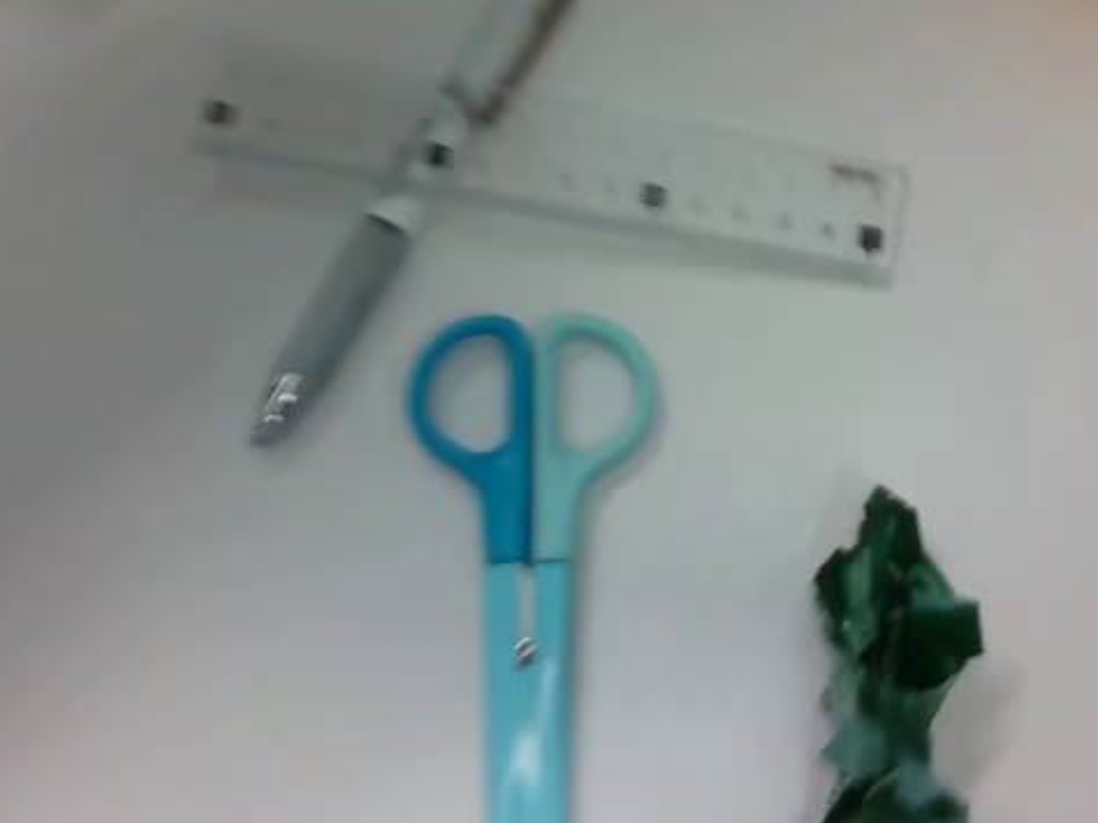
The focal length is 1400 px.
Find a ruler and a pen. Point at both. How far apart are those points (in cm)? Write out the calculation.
Ruler: at (740, 198), depth ≈ 31.7 cm
Pen: at (503, 42), depth ≈ 32.9 cm
Difference in the image plane ≈ 6.6 cm
Depth difference = 32.9 - 31.7 = 1.2 cm
Straight-line distance = √(difference in the image plane² + depth difference²) = √(6.6² + 1.2²) = 6.7 cm
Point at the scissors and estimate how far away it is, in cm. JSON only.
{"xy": [529, 478], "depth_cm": 29.3}
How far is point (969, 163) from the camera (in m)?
0.322
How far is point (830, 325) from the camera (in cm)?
30.9
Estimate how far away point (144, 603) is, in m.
0.292
